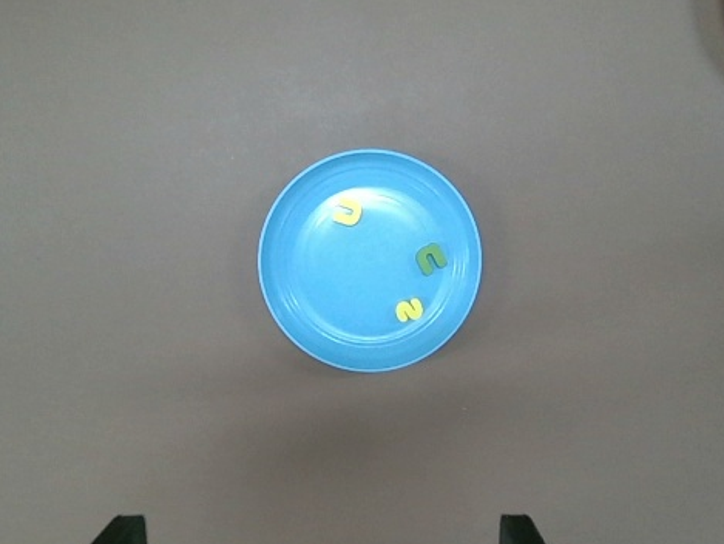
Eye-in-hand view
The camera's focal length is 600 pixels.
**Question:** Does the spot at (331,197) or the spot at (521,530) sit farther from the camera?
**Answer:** spot at (331,197)

